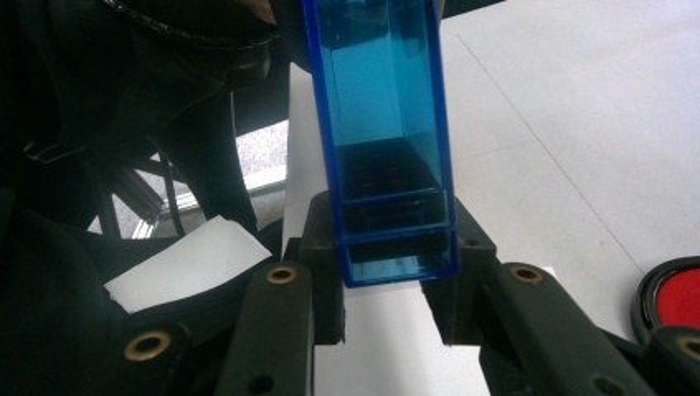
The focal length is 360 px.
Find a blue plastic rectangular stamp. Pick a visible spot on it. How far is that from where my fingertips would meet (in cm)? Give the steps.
Where the fingertips would meet: pixel (377, 218), depth ≈ 11.2 cm
Blue plastic rectangular stamp: pixel (410, 190), depth ≈ 7.5 cm
Forward = object depth - fingertip depth = 7.5 - 11.2 = -3.7 cm
Right of the fingertips ≈ 0.4 cm
Down from the fingertips ≈ -0.8 cm
Straight-line distance = √(forward² + right² + down²) = √((-3.7)² + 0.4² + (-0.8)²) = 3.8 cm
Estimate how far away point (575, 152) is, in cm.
24.3
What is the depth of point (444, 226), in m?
0.074
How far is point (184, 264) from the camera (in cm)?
28.7
